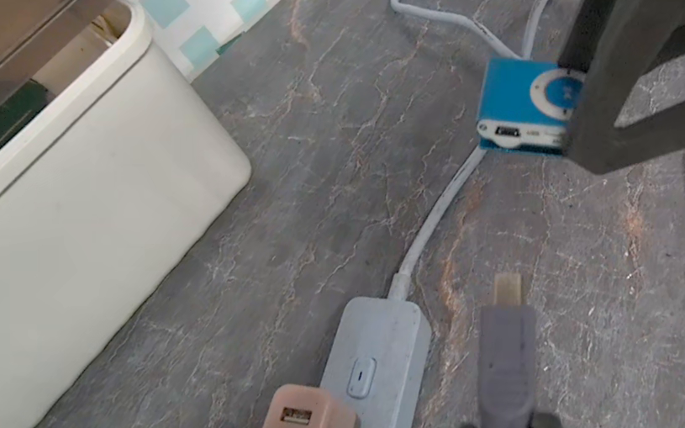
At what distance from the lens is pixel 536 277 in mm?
308

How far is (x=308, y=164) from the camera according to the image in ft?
1.374

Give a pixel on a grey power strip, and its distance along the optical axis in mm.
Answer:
(377,377), 293 mm

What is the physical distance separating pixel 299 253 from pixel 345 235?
1.22 inches

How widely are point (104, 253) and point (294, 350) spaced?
0.378 feet

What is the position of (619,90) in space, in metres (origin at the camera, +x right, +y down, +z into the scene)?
(0.067, -0.028, 0.124)

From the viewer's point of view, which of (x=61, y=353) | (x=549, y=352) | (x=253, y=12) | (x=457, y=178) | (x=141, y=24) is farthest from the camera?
(x=253, y=12)

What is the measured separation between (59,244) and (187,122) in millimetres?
84

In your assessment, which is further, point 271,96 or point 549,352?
point 271,96

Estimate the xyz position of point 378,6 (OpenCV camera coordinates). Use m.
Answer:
(0.031, -0.167, 0.478)

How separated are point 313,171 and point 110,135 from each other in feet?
0.412

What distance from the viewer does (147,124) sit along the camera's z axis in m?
0.346

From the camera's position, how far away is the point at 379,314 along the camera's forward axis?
0.309 metres

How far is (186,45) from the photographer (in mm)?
548

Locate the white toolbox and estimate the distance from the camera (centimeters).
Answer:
[35, 211], 32.3 centimeters

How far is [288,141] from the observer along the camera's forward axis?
437 mm

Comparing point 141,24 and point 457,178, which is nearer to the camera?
point 141,24

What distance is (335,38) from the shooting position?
476 mm

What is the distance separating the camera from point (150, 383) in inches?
15.08
